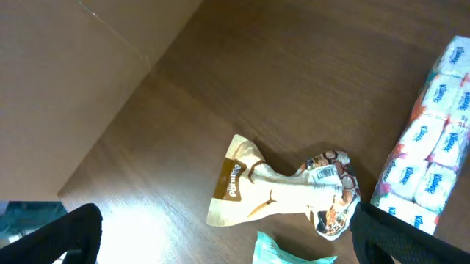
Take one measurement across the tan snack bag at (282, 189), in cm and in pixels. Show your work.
Real size ≈ 20.6 cm
Opposite edges: (219, 179), (357, 202)
Size in the image = √((357 - 219)² + (202 - 179)²) = 140 px
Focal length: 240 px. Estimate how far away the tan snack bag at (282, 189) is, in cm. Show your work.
Distance = focal length · real size / size in the image = 240 · 20.6 / 140 = 35.3 cm
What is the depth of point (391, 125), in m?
0.358
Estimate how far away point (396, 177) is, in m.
0.280
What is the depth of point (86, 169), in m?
0.560
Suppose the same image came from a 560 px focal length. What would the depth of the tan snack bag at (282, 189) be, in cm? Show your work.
Distance = focal length · real size / size in the image = 560 · 20.6 / 140 = 82.4 cm
